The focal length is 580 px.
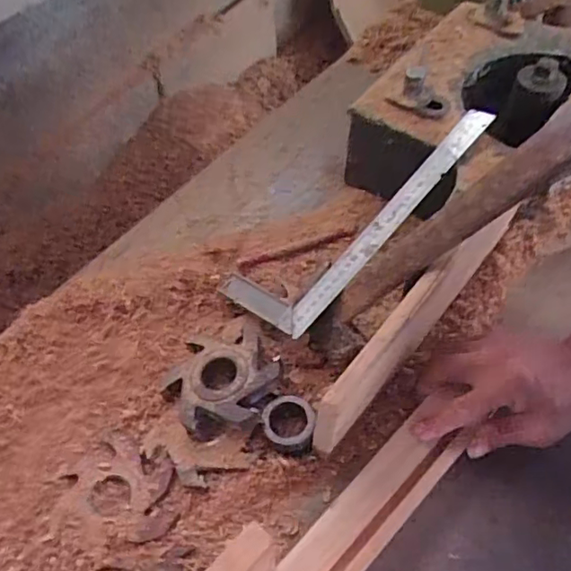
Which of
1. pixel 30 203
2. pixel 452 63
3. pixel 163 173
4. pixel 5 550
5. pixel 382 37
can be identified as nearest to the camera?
pixel 5 550

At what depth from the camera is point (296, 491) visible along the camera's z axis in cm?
50.0

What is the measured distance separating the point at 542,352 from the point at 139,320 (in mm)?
376

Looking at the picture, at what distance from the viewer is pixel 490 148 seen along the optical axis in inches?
22.95

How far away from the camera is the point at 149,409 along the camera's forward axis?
53.9 centimetres

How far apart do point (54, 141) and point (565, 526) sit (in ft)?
3.715

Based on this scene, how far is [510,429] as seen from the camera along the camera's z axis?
48.6cm

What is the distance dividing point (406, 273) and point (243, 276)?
19.1 centimetres

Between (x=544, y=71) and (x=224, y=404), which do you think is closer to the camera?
(x=224, y=404)

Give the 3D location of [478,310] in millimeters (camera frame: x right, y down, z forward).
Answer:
(194, 27, 614)

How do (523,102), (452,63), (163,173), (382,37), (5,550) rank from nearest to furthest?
1. (5,550)
2. (523,102)
3. (452,63)
4. (382,37)
5. (163,173)

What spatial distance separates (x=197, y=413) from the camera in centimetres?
51.6

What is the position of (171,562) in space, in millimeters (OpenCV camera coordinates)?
(-94, 229, 457)

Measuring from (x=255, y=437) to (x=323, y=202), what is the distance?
1.037ft

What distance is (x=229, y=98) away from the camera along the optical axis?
1.424 metres

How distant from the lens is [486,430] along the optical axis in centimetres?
49.2

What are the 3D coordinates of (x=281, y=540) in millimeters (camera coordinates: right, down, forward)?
(-4, 214, 473)

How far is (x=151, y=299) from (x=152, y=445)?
0.161 meters

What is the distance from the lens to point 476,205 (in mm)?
467

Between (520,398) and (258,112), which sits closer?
(520,398)

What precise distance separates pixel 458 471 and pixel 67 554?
1.121 ft

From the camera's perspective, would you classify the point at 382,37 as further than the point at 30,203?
No

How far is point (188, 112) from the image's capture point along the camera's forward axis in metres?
1.366
